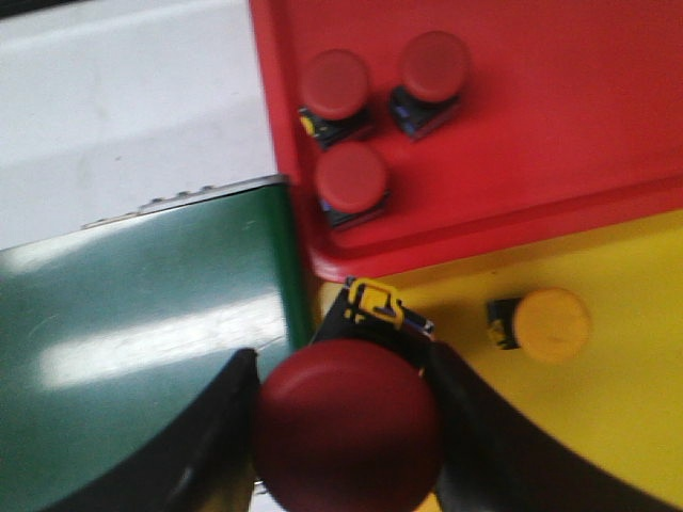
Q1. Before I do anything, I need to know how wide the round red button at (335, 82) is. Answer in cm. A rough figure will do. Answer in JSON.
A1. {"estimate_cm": 4}

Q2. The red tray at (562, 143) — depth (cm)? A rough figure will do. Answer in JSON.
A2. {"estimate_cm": 35}

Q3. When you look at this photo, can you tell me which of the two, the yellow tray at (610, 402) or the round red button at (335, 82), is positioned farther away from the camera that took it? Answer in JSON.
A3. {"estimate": "yellow tray"}

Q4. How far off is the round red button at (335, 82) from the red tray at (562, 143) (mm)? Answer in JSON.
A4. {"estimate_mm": 164}

